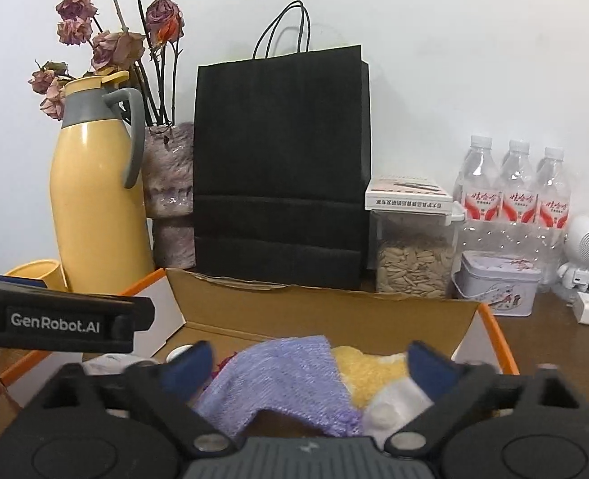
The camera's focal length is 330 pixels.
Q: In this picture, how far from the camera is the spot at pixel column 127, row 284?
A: Approx. 404 mm.
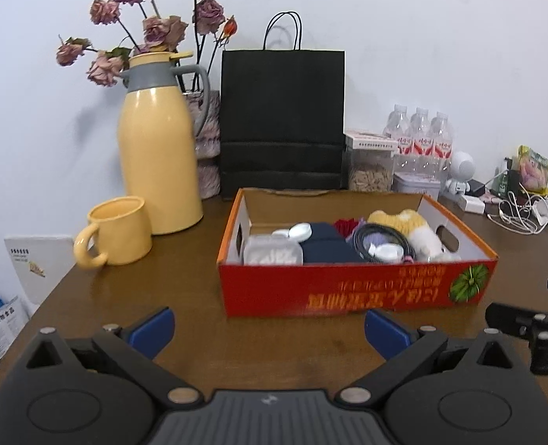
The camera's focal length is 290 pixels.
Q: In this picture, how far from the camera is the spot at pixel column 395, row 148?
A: Approx. 535 mm.
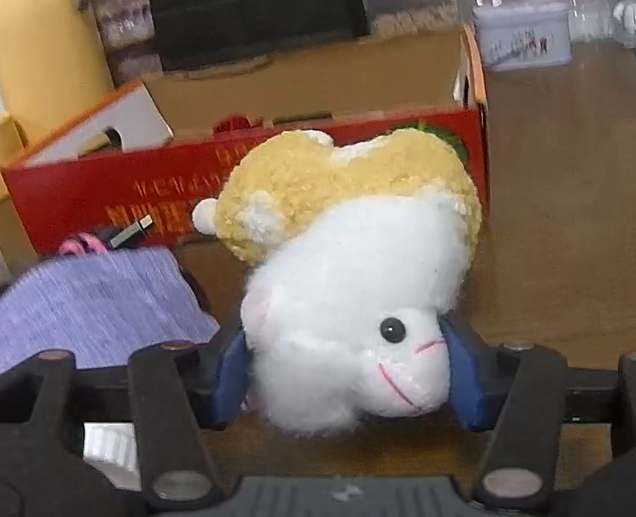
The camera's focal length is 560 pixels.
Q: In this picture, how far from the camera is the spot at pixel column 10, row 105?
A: Approx. 559 mm.
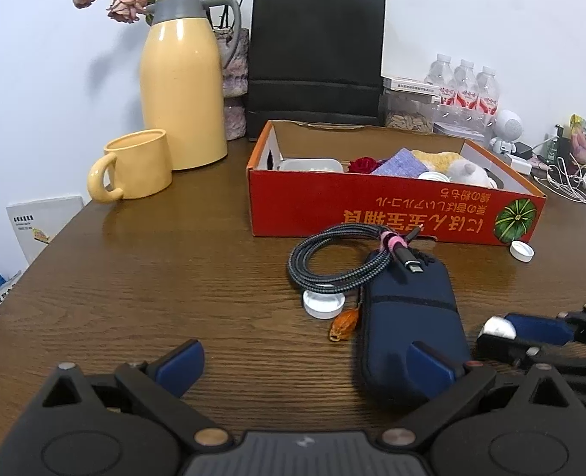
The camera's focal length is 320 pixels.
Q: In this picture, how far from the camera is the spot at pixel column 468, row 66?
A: Approx. 575 mm.
